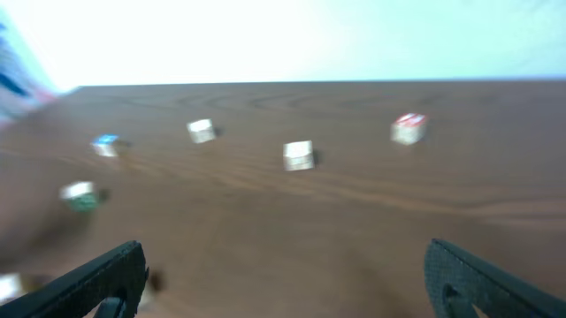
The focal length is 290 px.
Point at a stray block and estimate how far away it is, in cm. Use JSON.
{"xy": [80, 195], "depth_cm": 40.8}
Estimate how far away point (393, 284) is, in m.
0.262
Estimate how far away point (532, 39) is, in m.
0.474
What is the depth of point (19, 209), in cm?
45.3
